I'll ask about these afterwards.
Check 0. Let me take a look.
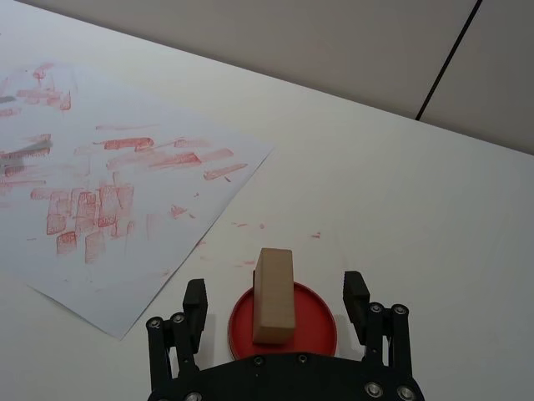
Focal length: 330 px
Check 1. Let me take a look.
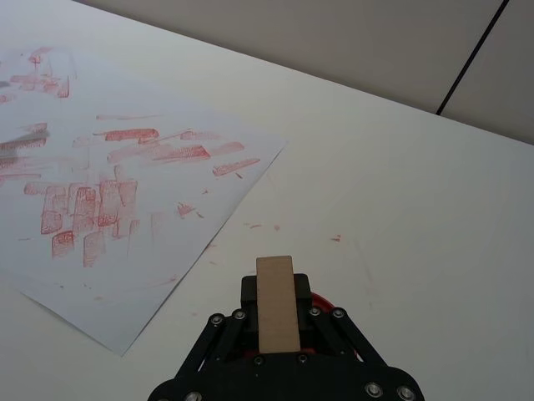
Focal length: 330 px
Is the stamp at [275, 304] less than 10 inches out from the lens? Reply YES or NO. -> YES.
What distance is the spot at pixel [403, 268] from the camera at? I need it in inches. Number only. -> 9
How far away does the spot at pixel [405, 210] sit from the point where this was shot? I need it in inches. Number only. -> 11
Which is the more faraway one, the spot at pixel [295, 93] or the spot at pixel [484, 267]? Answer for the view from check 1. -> spot at pixel [295, 93]
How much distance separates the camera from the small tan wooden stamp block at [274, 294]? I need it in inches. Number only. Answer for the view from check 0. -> 7
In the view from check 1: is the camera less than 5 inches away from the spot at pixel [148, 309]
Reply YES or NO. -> NO.
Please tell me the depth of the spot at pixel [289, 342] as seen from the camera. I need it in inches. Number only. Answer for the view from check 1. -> 5
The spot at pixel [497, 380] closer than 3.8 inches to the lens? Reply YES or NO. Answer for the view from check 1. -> NO.
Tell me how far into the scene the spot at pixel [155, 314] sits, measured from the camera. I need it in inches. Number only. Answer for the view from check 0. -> 8
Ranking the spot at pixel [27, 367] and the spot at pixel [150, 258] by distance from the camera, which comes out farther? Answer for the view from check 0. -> spot at pixel [150, 258]
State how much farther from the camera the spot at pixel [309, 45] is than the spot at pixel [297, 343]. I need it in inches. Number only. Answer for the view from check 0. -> 8
